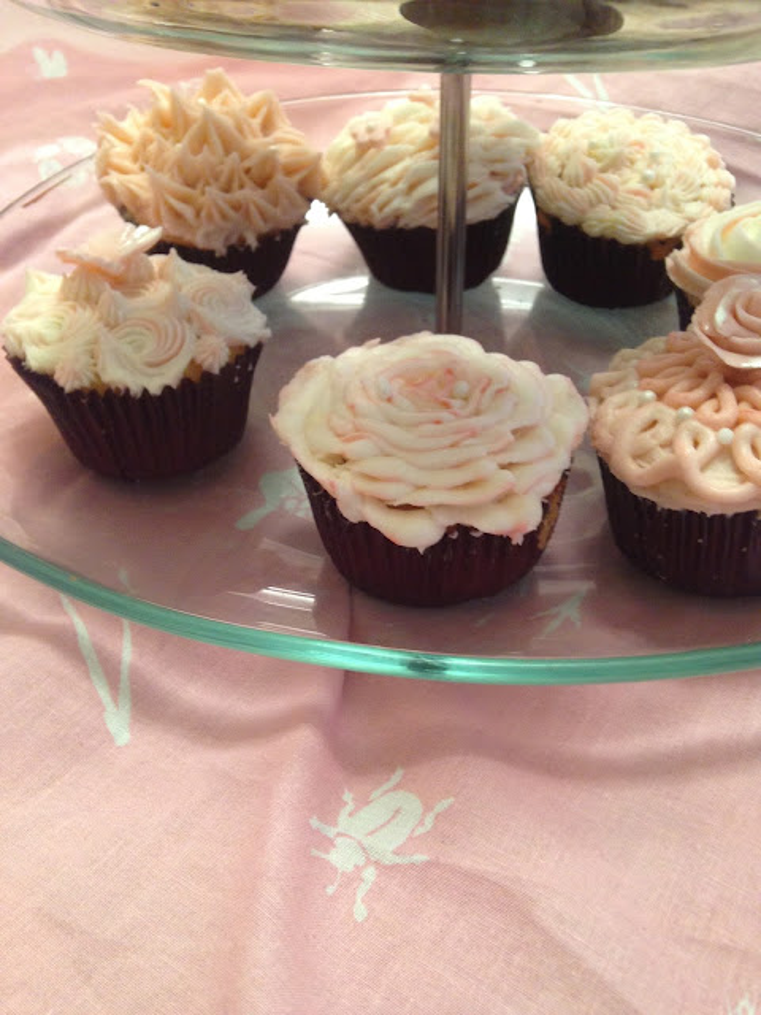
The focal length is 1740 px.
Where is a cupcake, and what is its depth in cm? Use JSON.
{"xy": [432, 462], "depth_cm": 42.8}
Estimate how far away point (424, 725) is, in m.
0.430
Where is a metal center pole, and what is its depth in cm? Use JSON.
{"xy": [452, 200], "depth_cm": 52.2}
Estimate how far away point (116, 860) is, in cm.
40.5
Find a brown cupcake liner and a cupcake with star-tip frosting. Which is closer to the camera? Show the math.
Brown cupcake liner: at (427, 566), depth ~ 43.6 cm
Cupcake with star-tip frosting: at (211, 175), depth ~ 54.3 cm
Depths: 43.6 < 54.3
Closer to the camera: brown cupcake liner
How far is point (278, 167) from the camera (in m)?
0.555
